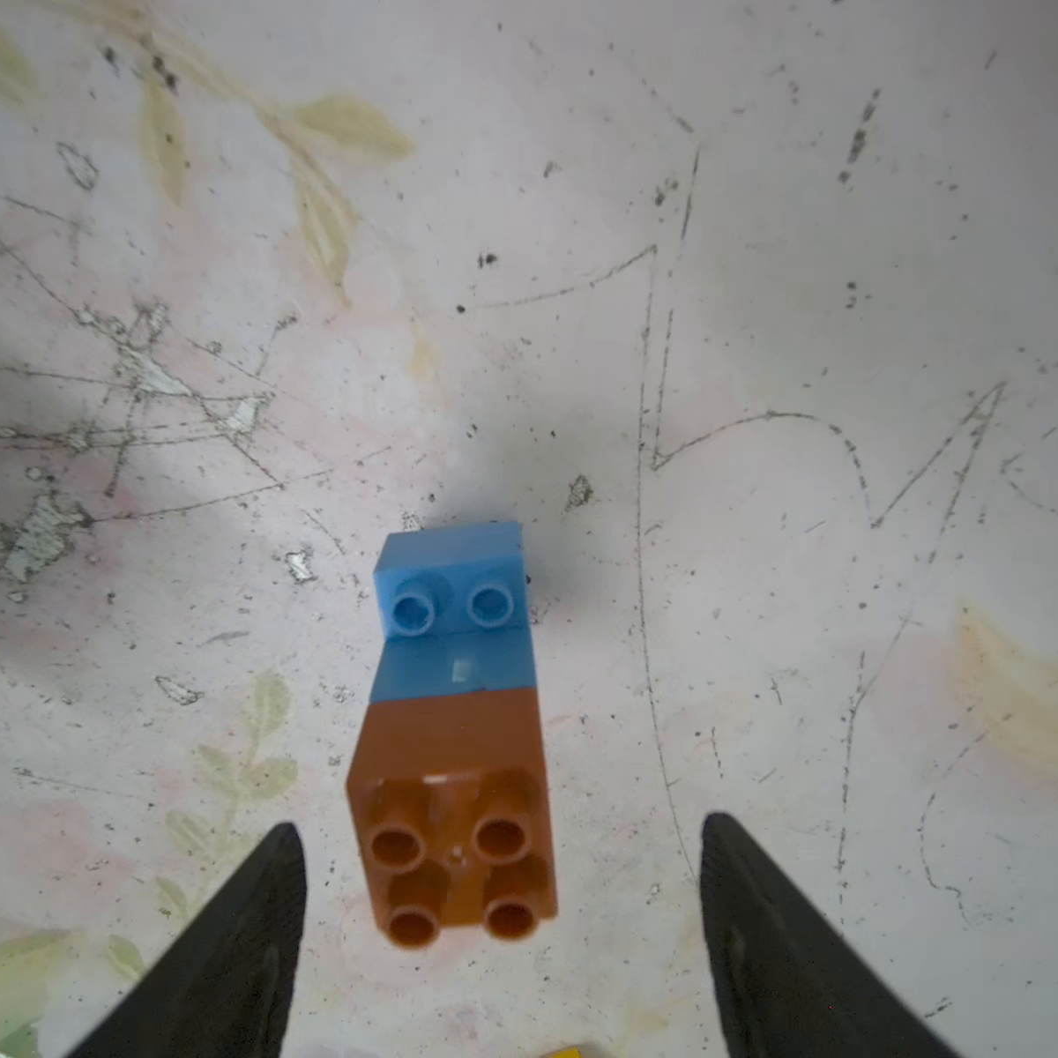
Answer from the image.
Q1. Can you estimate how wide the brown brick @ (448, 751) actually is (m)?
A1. 0.029

